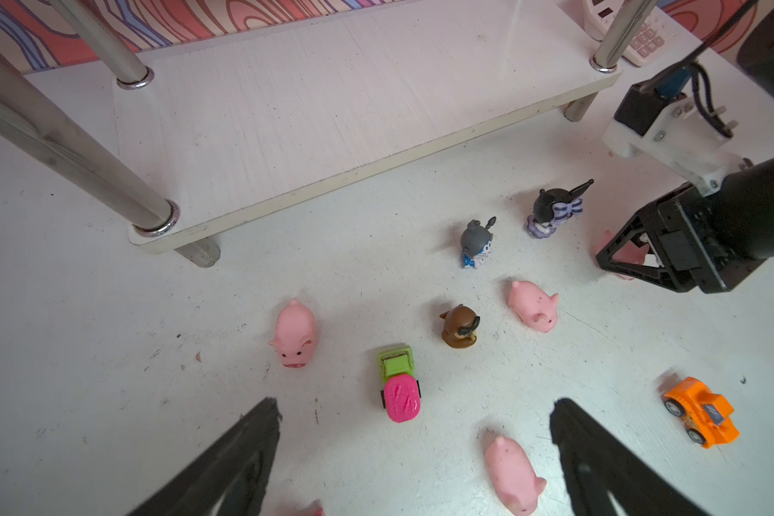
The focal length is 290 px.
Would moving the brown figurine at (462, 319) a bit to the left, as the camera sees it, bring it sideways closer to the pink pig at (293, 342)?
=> Yes
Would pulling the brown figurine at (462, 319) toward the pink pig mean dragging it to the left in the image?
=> Yes
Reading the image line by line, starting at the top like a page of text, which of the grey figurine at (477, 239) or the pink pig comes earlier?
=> The grey figurine
